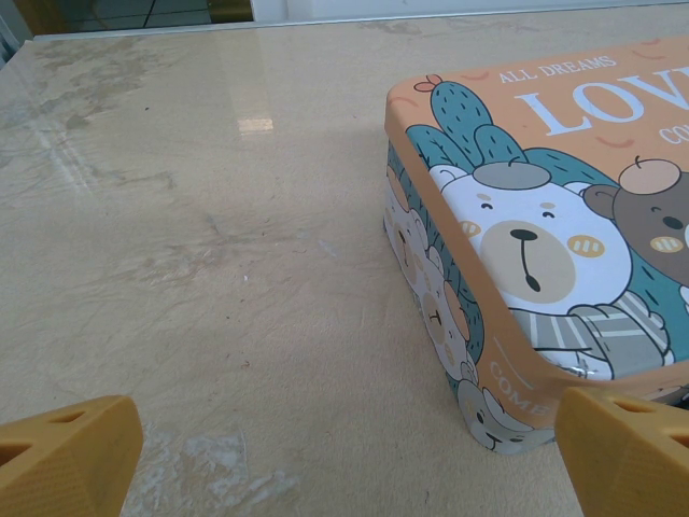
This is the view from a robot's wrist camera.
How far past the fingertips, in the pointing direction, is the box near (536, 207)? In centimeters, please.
That'd be 4.7 centimeters.
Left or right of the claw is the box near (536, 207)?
For the box near (536, 207), it's right.
